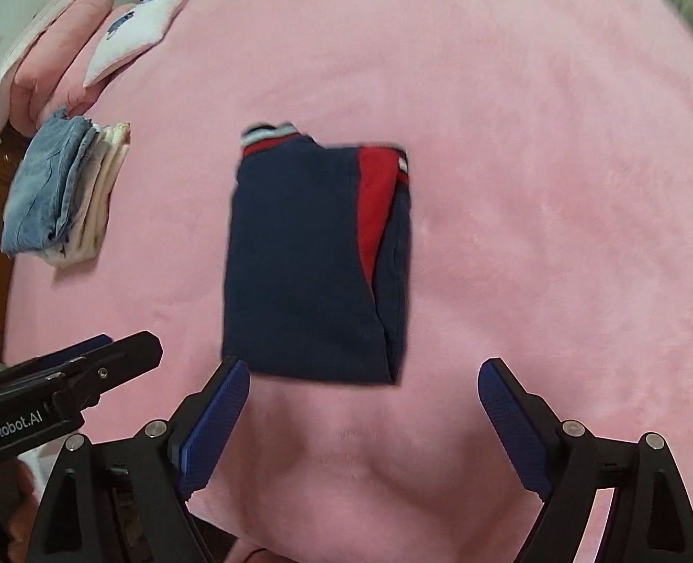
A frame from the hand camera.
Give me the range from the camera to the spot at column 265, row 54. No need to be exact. That's 44 cm.
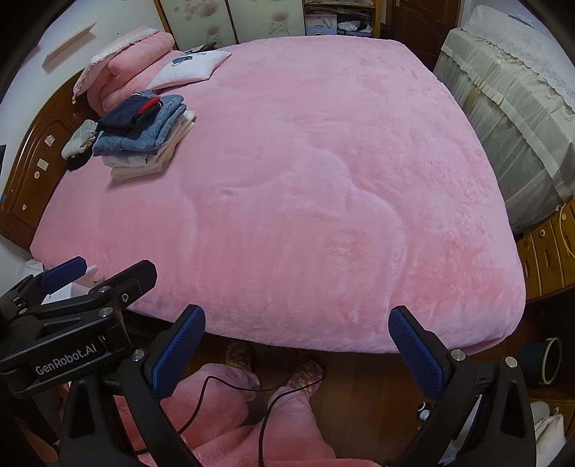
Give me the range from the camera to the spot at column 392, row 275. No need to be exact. That's 46 cm.
